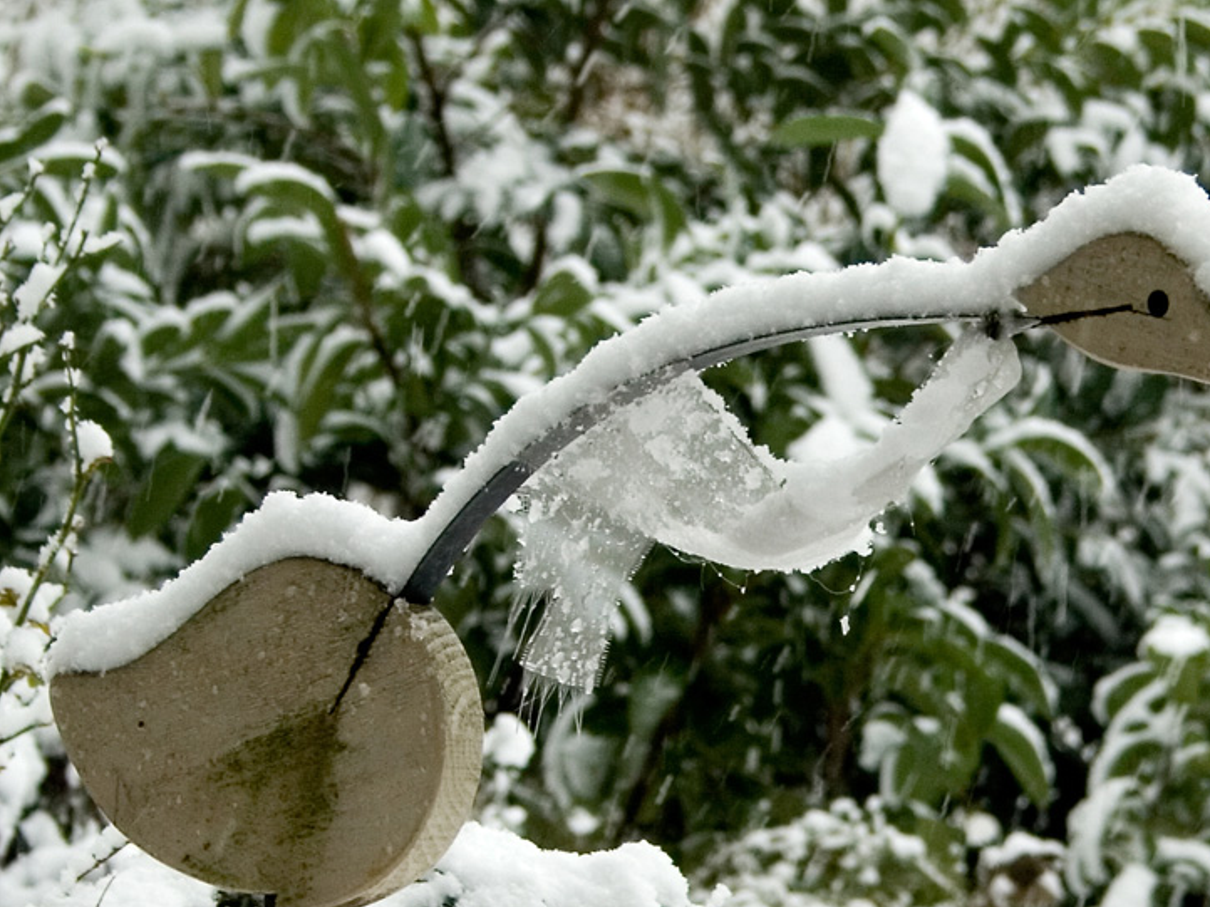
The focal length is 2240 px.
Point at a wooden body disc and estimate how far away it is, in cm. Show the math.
Position in the image: (285, 740)
Edges: (64, 743), (480, 736)
Apparent size = √((480 - 64)² + (743 - 736)²) = 416 px
Actual size ≈ 19.0 cm
Depth = focal length × actual size / apparent size = 2240 × 19.0 / 416 = 102.3 cm
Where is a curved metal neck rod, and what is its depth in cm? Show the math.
Position in the image: (636, 391)
Edges: (399, 592), (1128, 305)
Apparent size = √((1128 - 399)² + (592 - 305)²) = 783 px
Actual size ≈ 34.6 cm
Depth = focal length × actual size / apparent size = 2240 × 34.6 / 783 = 99.0 cm
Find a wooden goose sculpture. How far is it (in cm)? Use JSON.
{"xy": [352, 641], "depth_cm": 101.4}
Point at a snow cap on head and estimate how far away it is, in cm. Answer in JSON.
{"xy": [1194, 245], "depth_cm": 89.5}
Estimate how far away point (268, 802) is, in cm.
102.6
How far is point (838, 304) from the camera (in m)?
0.935
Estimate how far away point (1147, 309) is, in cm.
90.7
